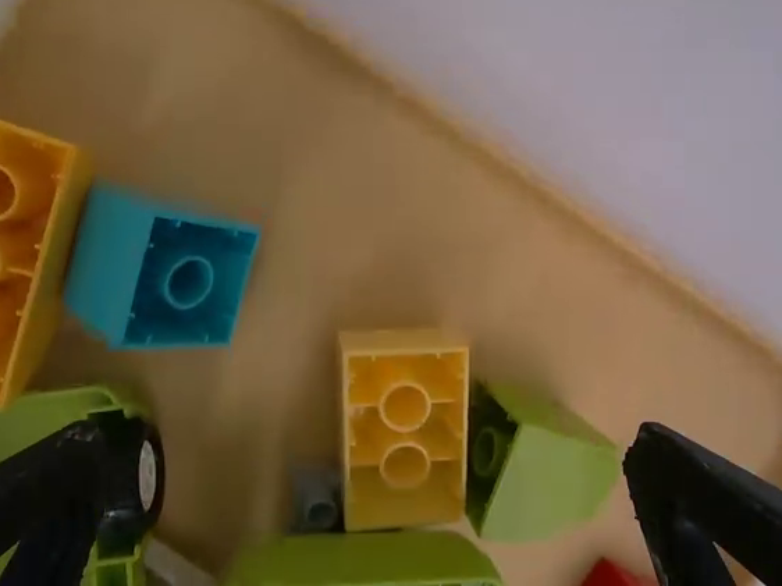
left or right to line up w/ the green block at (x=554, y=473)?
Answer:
My answer: right.
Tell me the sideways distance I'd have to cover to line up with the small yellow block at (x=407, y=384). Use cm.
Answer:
My estimate is 1 centimeter right.
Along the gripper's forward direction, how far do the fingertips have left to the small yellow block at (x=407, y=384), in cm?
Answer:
Roughly 4 centimeters.
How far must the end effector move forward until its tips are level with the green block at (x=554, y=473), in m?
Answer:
Around 0.03 meters to go.
